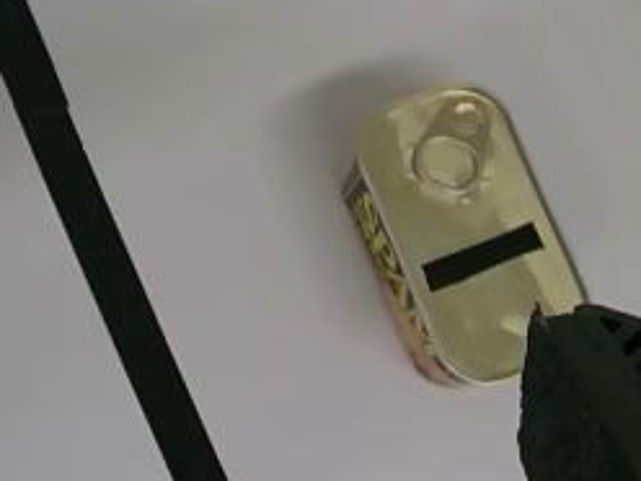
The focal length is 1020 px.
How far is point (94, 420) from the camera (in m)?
0.37
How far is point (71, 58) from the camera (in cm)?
39.2
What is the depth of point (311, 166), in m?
0.39
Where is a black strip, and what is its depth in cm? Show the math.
Position in the image: (482, 259)
Opposite edges: (428, 278), (536, 235)
Span in the image = √((536 - 428)² + (278 - 235)²) = 116 px
Physical span ≈ 4.0 cm
Depth = focal length · physical span / span in the image = 1020 · 4.0 / 116 = 35.2 cm
